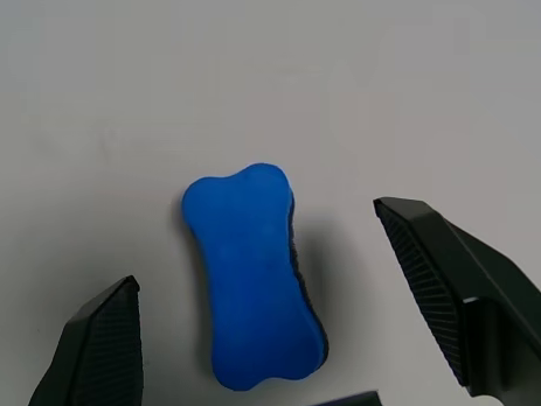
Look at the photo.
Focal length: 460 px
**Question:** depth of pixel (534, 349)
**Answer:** 7.3 cm

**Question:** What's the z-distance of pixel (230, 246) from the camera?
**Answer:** 15.7 cm

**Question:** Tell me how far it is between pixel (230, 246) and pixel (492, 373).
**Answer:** 9.1 cm

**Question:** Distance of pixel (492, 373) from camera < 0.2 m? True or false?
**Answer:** True

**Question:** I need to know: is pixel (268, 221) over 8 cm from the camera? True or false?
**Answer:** True

